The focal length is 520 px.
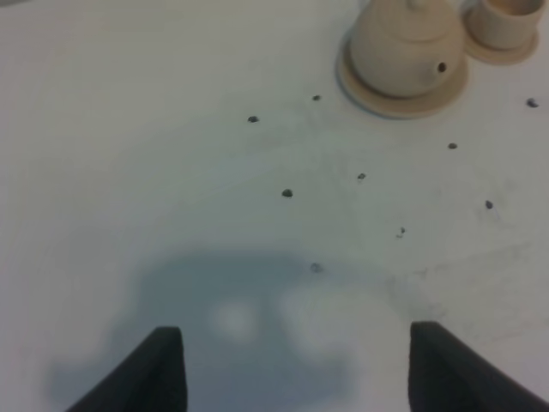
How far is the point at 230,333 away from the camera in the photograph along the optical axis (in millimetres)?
346

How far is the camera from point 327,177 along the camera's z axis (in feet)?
1.323

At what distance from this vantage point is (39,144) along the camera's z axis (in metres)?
0.409

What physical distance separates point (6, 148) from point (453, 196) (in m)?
0.346

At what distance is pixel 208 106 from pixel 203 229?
0.113 metres

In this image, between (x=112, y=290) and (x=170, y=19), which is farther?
(x=170, y=19)

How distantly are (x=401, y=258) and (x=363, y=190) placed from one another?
60 mm

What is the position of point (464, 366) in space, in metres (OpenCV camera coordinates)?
(0.034, 0.029, 0.096)

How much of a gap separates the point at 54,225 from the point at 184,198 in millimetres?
93

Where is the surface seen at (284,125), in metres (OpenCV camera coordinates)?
(0.004, -0.069, 0.425)

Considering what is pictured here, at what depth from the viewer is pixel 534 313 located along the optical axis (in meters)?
0.358

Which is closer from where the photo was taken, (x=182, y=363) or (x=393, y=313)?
(x=182, y=363)

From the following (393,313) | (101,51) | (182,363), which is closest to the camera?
(182,363)

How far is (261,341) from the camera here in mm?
345

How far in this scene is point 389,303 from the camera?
0.359 m

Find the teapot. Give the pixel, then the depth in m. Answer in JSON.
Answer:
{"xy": [403, 47], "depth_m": 0.381}

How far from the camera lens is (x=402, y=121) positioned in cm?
42.9

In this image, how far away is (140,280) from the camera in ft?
1.186
